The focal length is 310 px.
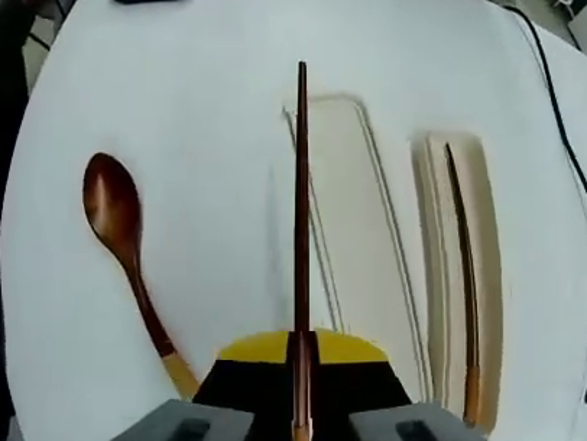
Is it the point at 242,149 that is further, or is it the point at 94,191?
the point at 242,149

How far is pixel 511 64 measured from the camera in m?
0.257

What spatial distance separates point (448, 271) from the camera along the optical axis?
0.191m

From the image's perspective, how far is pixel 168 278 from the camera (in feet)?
0.575

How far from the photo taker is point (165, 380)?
16.3cm

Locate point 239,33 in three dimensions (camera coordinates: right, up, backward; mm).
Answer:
(-45, 152, -214)

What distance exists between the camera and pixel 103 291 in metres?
0.167

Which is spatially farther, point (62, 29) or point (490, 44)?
point (490, 44)

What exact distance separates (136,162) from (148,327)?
0.353 ft

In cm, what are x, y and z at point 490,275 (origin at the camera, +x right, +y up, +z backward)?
(14.0, -4.2, -18.4)

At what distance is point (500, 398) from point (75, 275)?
34.4 cm

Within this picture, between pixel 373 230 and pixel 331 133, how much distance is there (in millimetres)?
72

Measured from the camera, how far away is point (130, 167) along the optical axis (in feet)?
0.604

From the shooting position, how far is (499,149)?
227 millimetres

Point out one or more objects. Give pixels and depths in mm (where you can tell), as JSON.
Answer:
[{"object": "dark wooden chopstick", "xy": [301, 247]}, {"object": "pale wooden cutlery case", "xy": [453, 276], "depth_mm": 193}]

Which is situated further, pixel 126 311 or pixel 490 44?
pixel 490 44

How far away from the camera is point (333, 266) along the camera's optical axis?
189 millimetres

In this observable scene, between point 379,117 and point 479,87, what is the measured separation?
130 mm
